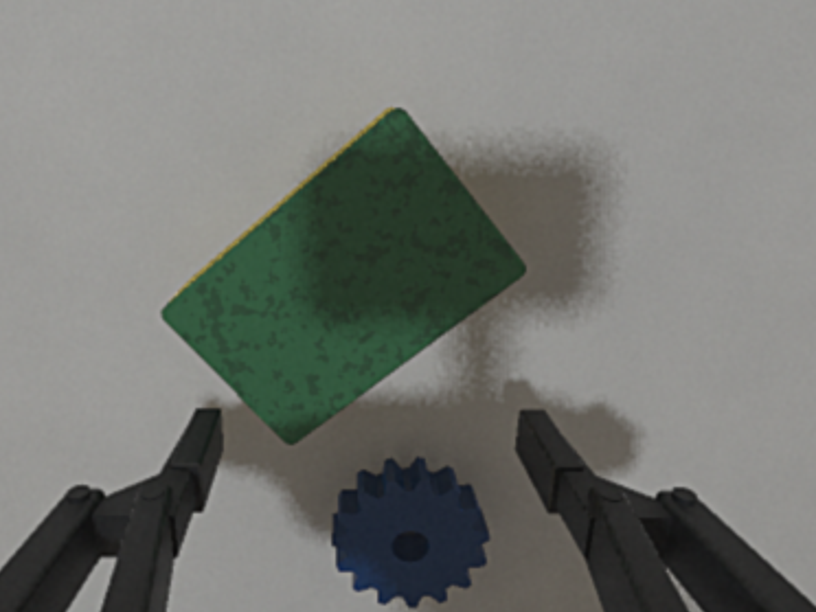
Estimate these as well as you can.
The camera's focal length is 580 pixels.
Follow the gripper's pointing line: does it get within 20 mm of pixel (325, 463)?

Nope

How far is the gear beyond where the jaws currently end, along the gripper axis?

29 mm

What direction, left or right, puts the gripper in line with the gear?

Right

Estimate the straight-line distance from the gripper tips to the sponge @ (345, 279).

41 mm

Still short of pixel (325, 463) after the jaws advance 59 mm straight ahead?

Nope

